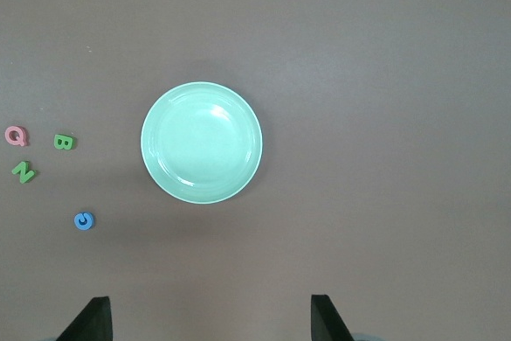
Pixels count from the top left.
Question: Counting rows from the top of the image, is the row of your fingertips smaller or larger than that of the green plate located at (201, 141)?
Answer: larger

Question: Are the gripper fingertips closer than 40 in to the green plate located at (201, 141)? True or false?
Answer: true

